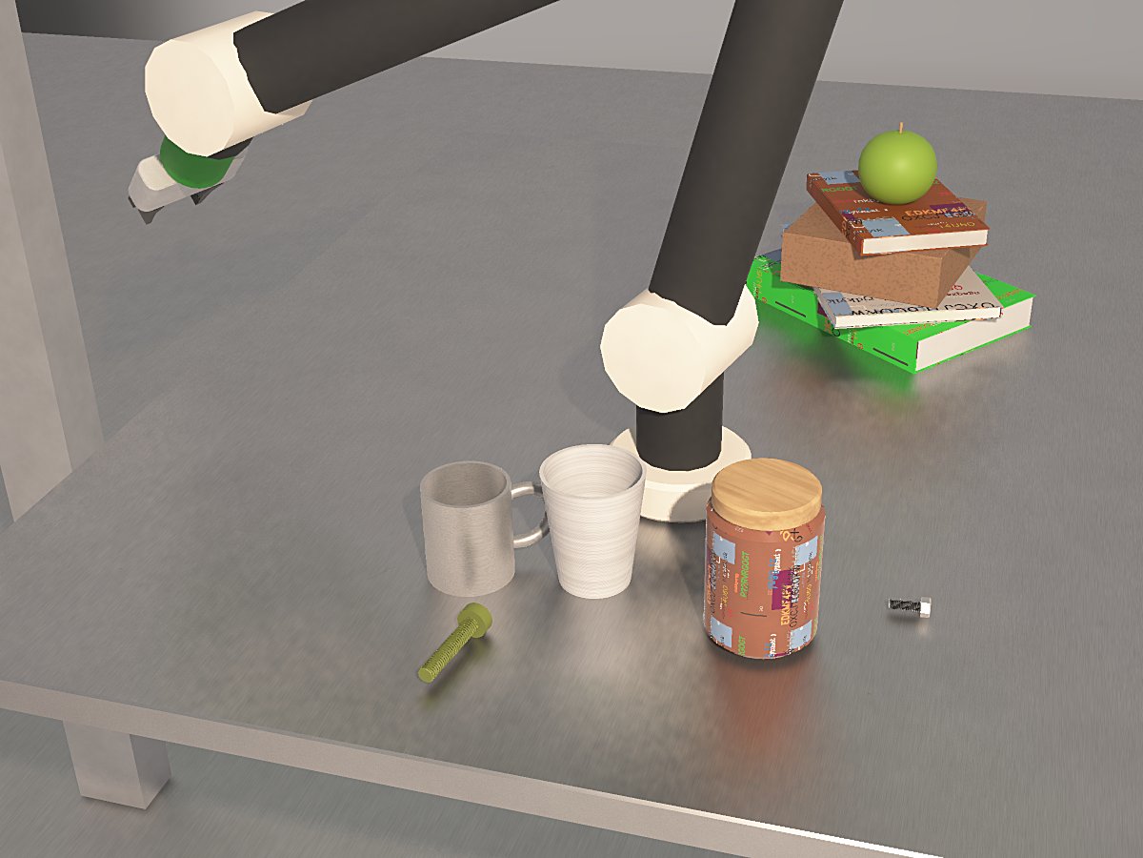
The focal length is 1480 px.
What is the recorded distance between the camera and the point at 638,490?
3.435ft

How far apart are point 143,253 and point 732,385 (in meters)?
3.033

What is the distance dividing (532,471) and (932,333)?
41.3cm

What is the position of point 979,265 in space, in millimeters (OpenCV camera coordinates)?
(441, -177, 1603)

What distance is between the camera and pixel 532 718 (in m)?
0.970

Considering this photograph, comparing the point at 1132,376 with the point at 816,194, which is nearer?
the point at 1132,376

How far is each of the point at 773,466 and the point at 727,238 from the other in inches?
6.75

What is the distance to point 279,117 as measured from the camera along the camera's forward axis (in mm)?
1158

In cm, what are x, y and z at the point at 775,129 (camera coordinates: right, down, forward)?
(13.9, -20.4, 101.1)

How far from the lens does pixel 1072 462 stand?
1238mm

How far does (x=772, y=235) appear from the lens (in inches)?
66.56

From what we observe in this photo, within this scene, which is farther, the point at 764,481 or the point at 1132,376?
the point at 1132,376

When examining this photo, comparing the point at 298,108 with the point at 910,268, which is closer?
the point at 298,108

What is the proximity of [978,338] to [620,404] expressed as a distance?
362mm

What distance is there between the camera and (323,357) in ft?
4.731

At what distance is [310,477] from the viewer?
1.245m

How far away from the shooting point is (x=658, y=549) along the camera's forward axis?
3.736ft
